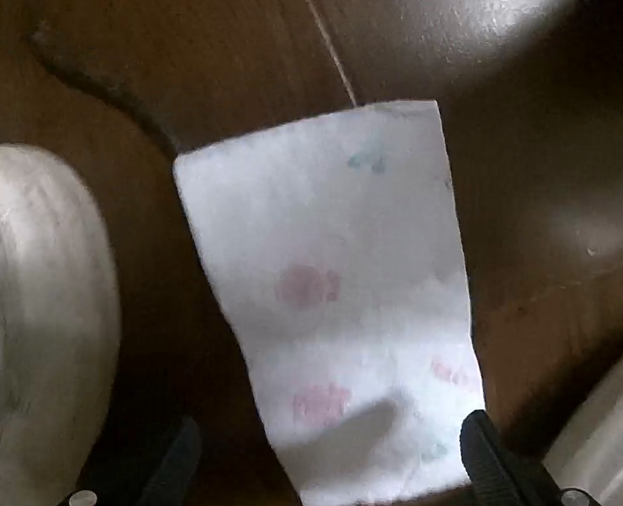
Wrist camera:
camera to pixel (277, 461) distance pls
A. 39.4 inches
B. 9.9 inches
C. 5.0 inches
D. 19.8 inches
C
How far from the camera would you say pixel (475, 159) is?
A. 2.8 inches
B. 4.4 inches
B
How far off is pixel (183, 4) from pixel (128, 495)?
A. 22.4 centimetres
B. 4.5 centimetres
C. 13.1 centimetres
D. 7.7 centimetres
C
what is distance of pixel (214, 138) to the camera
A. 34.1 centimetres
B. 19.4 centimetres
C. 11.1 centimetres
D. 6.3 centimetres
C
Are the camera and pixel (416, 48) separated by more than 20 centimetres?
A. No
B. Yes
A
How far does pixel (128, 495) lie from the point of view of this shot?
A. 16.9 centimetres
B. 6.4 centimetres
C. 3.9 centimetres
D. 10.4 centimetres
B
